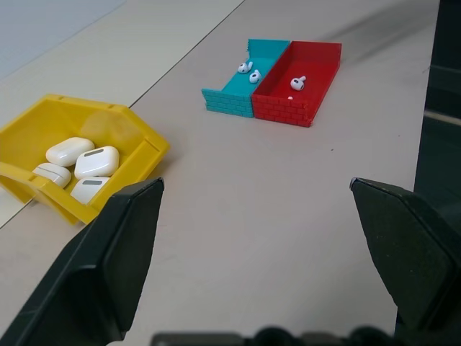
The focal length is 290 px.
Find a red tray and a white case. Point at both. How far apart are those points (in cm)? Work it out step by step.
Red tray: pixel (314, 60), depth ≈ 41.0 cm
White case: pixel (98, 162), depth ≈ 32.2 cm
Difference across the image ≈ 31.3 cm
Depth difference = 41.0 - 32.2 = 8.8 cm
Distance = √(difference across the image² + depth difference²) = √(31.3² + 8.8²) = 32.5 cm
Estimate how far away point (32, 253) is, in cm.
28.1
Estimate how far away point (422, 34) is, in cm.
40.3
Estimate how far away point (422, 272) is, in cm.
6.8
